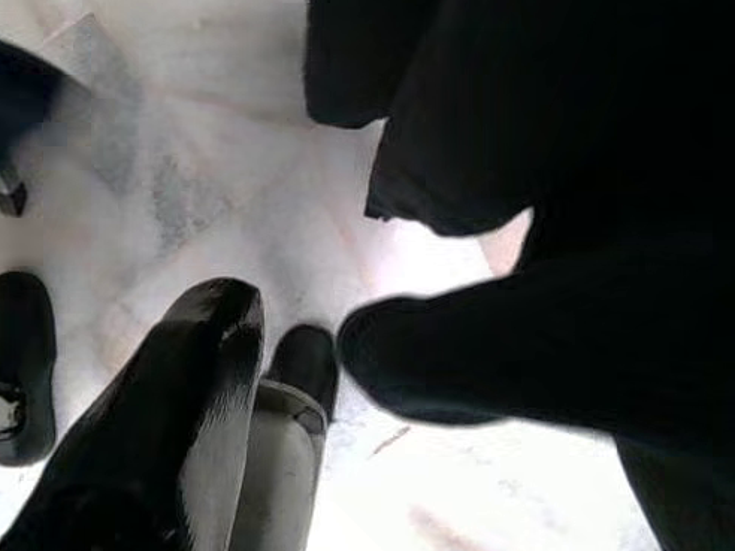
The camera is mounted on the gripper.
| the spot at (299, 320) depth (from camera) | 24.7 inches |
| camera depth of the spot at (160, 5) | 23.1 inches |
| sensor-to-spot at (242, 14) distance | 23.4 inches |
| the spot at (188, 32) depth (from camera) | 23.3 inches |
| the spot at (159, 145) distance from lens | 23.6 inches |
